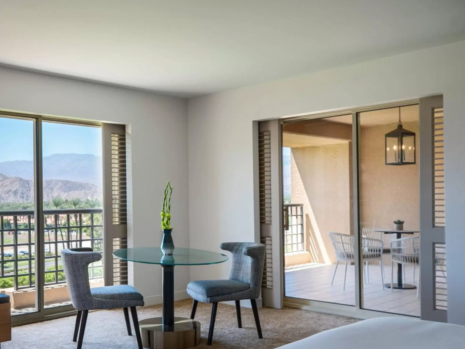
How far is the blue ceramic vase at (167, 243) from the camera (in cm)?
429.3
